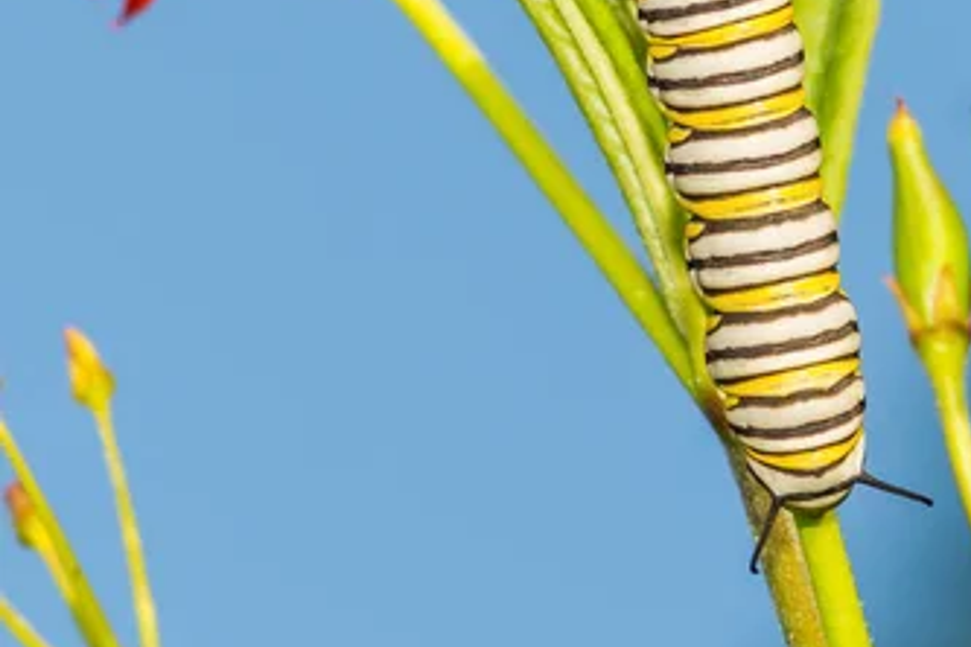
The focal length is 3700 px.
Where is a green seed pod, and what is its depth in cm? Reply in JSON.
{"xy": [928, 243], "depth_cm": 19.6}
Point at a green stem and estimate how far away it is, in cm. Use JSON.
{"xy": [532, 155], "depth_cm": 20.2}
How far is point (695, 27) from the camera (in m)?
0.188
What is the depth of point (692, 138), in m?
0.190
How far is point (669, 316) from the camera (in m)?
0.196
